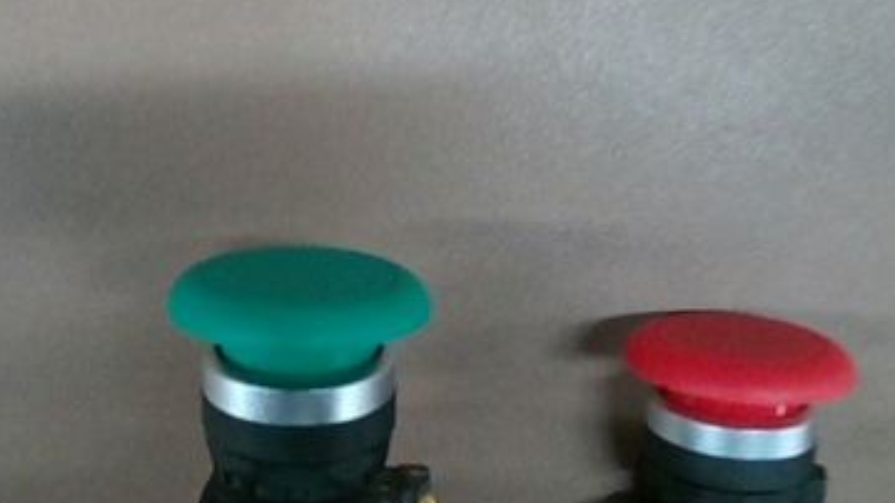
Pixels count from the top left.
Input: Please report the distance between the lens and the green-capped button near <302, 302>. (in inches) Round it.
Output: Approximately 6 inches.
Input: Distance from the red-capped button near <736, 369> to the green-capped button near <302, 302> (inches)? Round it.
Output: Approximately 3 inches.
